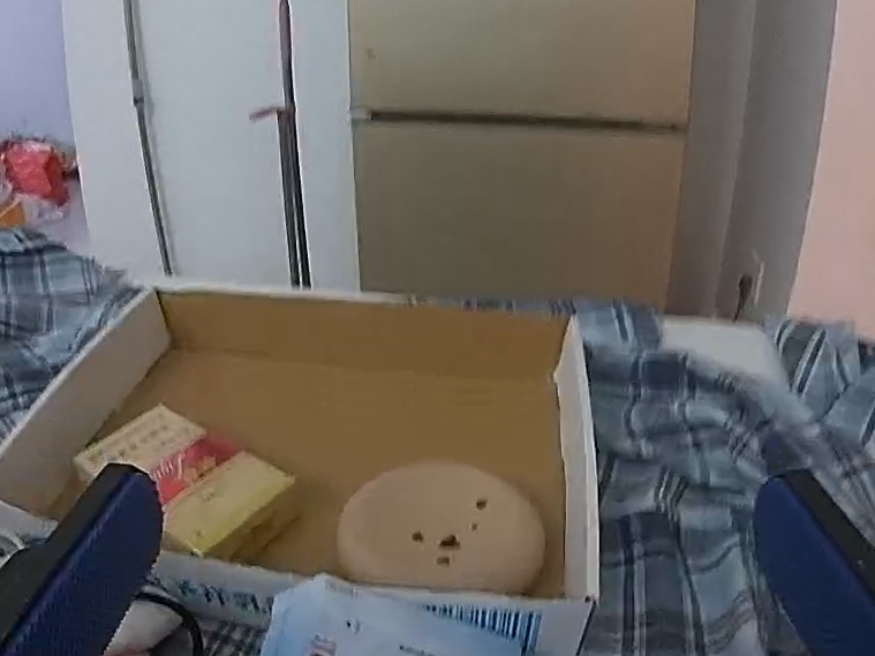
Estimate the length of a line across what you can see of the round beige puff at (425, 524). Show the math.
Physical size ≈ 8.1 cm
Edges: (338, 517), (546, 534)
Size in the image = √((546 - 338)² + (534 - 517)²) = 209 px
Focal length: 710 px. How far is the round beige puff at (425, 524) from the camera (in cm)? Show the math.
Depth = focal length × physical size / size in the image = 710 × 8.1 / 209 = 27.5 cm
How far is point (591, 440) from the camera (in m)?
0.274
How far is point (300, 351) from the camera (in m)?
0.385
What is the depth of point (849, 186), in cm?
108.6
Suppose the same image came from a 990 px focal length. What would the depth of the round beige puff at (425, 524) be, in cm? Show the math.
Depth = focal length × physical size / size in the image = 990 × 8.1 / 209 = 38.4 cm
